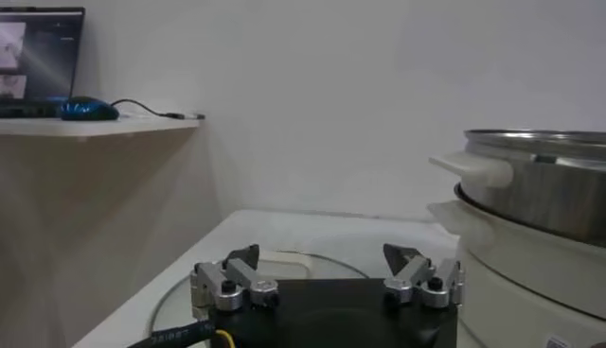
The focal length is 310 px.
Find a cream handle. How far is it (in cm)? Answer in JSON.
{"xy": [489, 172], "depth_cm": 27.0}
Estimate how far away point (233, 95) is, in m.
0.70
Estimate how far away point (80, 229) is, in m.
0.82
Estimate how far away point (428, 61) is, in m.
0.63
